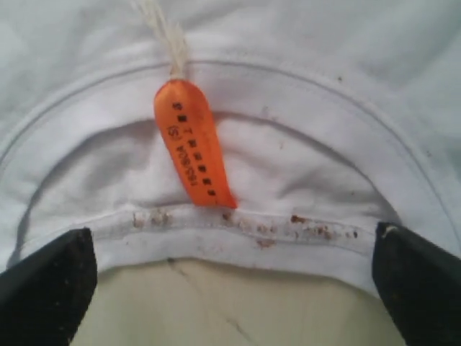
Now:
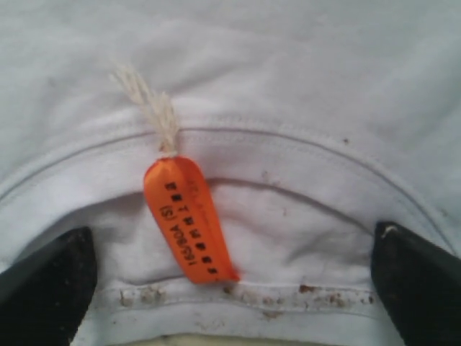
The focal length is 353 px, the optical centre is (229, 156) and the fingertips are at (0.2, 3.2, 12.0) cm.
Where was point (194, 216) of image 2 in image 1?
[198, 140]
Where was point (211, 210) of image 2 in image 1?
[214, 140]
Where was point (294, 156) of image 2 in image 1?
[292, 93]
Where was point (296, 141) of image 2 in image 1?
[294, 78]
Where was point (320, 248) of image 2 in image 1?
[313, 183]
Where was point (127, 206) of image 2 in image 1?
[141, 133]
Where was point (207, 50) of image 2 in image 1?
out of view
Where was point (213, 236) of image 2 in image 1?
[214, 162]
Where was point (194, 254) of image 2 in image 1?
[196, 175]
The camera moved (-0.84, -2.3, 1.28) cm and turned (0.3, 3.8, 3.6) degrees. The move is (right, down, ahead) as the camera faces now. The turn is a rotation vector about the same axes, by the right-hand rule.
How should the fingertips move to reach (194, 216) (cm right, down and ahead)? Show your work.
In image 1: (198, 140)
Lens distortion: small
With the camera's turn undone = (198, 140) rotated by (-0.3, -3.8, -3.6) degrees = (173, 144)
Parallax in y = 144 - 216 = -72 px
Pixels from centre = 144 - 156 = -12 px
Depth = (focal length * move down - pixels from centre * move ahead) / parallax = (353 * (-2.3) - (-12) * 1.28) / (-72) = (-811.9 - (-15.36)) / (-72) = -796.54 / (-72) = 11.1 cm
Right of the camera = (x - centre x) * depth / focal length = (194 - 229) * 11.1 / 353 = -1.1 cm
Down from the camera = (y - centre y) * depth / focal length = (216 - 156) * 11.1 / 353 = 1.9 cm
From the fingertips = (right, down, depth) - fingertips = (-1.1, 1.9, 11.1) - (0.2, 3.2, 12.0) = (-1.3, -1.3, -0.9) cm
Between the fingers? maybe
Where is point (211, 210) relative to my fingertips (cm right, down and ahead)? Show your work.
In image 1: (214, 140)
Lens distortion: small
With the camera's turn undone = (214, 140) rotated by (-0.3, -3.8, -3.6) degrees = (190, 143)
Parallax in y = 143 - 210 = -67 px
Pixels from centre = 143 - 156 = -13 px
Depth = (focal length * move down - pixels from centre * move ahead) / parallax = (353 * (-2.3) - (-13) * 1.28) / (-67) = (-811.9 - (-16.64)) / (-67) = -795.26 / (-67) = 11.9 cm
Right of the camera = (x - centre x) * depth / focal length = (211 - 229) * 11.9 / 353 = -0.6 cm
Down from the camera = (y - centre y) * depth / focal length = (210 - 156) * 11.9 / 353 = 1.8 cm
From the fingertips = (right, down, depth) - fingertips = (-0.6, 1.8, 11.9) - (0.2, 3.2, 12.0) = (-0.8, -1.4, -0.1) cm
Between the fingers? maybe
